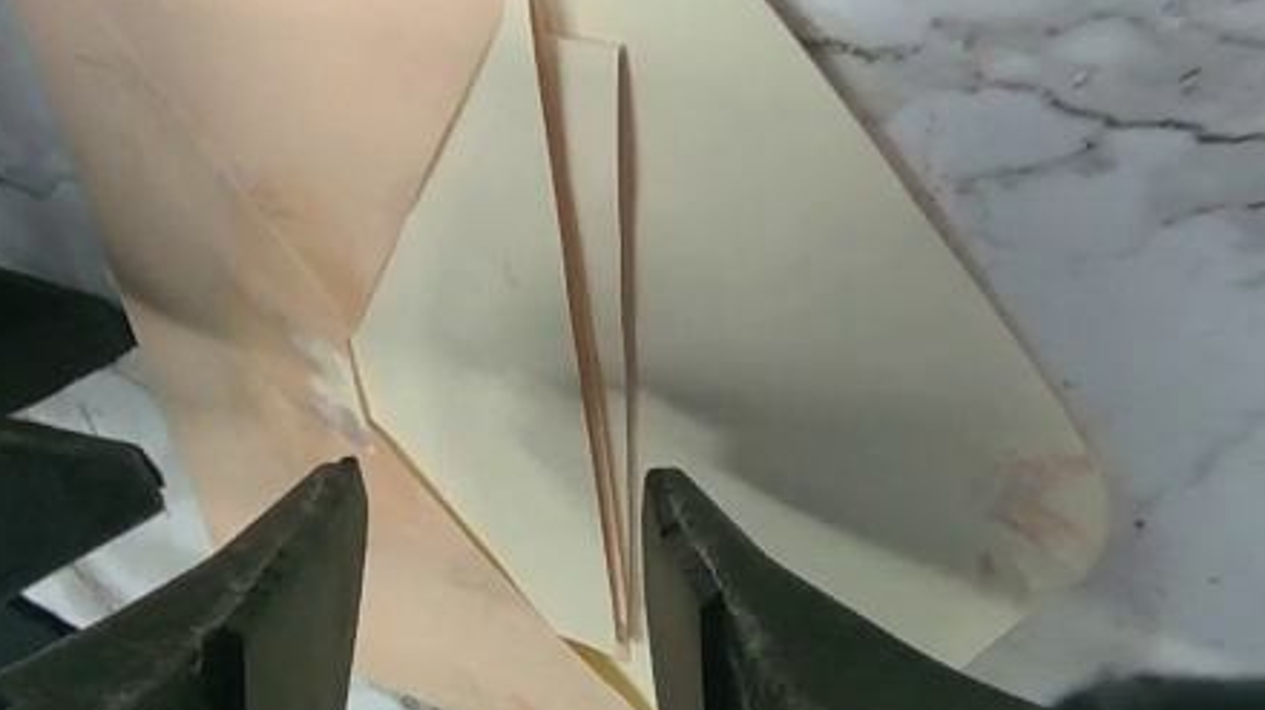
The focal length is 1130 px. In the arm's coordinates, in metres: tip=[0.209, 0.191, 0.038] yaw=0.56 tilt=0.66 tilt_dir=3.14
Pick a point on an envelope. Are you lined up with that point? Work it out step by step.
Envelope: at (487, 202)
Spot straight below the gripper: (599, 403)
Offset right in the image ~ -0.019 m
Offset up in the image ~ 0.028 m
Image right, in the arm's axes = (cos(yaw), sin(yaw)) = (cos(0.56), sin(0.56)) = (0.847, 0.531)
Image up, in the arm's axes = (-sin(yaw), cos(yaw)) = (-0.531, 0.847)
Move = offset right * image right + offset up * image up = -0.019 * (0.847, 0.531) + 0.028 * (-0.531, 0.847) = (-0.031, 0.014) m
Target = tip + move = (0.209, 0.191) + (-0.031, 0.014) = (0.178, 0.205) m
Length of the move = sqrt((-0.031)**2 + 0.014**2) = 0.034 m
Lined up (within 0.02 m)? 0.034 >= 0.02, so no
